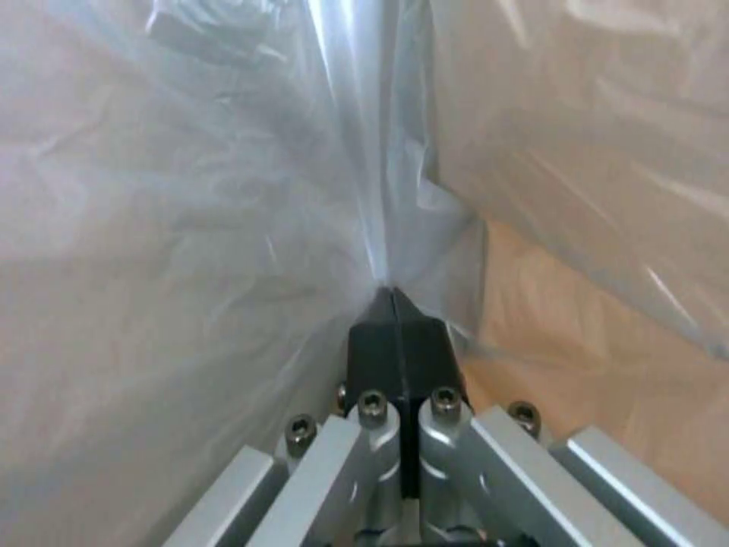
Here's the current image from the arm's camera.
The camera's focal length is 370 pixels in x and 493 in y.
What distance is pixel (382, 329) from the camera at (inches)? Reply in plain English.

It's 4.7 inches away.

